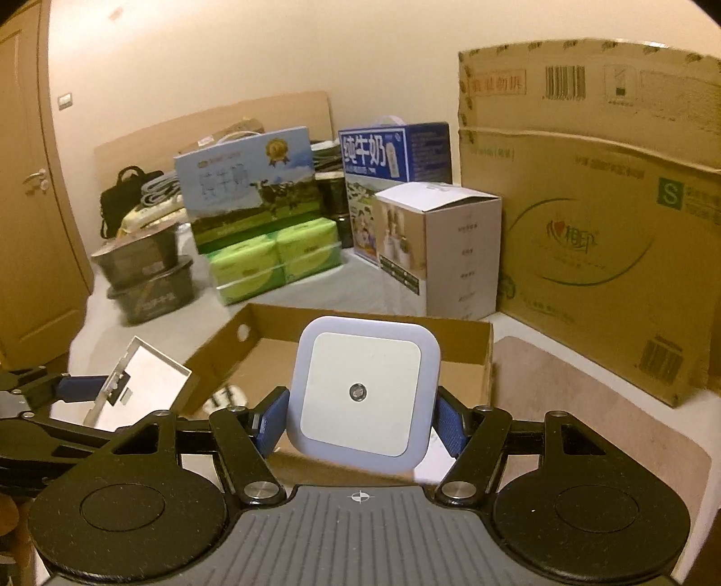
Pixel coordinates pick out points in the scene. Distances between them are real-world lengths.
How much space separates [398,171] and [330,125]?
1.546 meters

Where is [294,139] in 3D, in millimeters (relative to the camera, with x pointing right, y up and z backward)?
(-129, 342, -597)

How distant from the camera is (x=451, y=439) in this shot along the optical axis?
0.335 ft

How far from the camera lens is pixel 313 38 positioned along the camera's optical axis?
4.831 feet

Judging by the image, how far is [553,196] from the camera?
34.0 centimetres

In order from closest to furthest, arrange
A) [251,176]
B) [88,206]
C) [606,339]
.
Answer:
[606,339] → [251,176] → [88,206]

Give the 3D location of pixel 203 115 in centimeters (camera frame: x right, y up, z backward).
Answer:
(-79.1, 99.5, -135.8)

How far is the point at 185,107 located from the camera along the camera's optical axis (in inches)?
51.89

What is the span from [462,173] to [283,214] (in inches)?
14.42

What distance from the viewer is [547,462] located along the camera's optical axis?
0.061 metres

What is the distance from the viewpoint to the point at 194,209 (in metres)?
0.561

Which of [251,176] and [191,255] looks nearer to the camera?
[251,176]

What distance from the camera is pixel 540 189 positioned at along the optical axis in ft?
1.158

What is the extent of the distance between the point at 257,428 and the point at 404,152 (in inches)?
18.84

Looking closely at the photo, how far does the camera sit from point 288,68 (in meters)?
1.500

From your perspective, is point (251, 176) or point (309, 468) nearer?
point (309, 468)

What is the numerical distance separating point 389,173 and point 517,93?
0.842ft

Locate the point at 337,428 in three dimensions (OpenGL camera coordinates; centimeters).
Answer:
(-0.8, -4.3, -11.9)

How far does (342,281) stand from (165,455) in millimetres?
588

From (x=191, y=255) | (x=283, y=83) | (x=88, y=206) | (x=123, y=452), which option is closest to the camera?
(x=123, y=452)

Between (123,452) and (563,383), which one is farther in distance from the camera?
(563,383)

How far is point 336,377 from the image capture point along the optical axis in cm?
12.6

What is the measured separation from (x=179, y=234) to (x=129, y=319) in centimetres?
21.3
